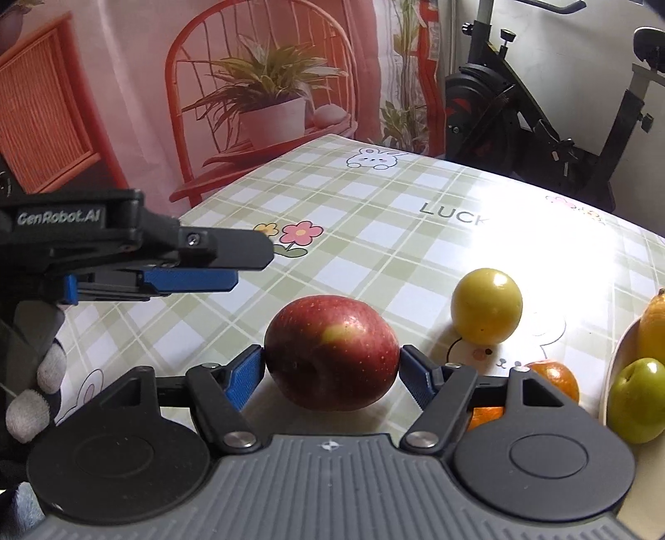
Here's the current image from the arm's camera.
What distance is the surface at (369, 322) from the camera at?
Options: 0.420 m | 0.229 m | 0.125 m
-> 0.125 m
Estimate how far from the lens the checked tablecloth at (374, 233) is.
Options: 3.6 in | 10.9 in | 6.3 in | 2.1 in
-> 10.9 in
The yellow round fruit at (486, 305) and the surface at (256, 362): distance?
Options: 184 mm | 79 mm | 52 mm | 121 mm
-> 121 mm
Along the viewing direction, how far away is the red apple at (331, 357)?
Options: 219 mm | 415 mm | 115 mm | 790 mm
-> 115 mm
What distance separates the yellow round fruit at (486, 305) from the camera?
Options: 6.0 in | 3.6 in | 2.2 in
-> 6.0 in
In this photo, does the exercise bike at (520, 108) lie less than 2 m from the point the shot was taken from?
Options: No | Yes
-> Yes
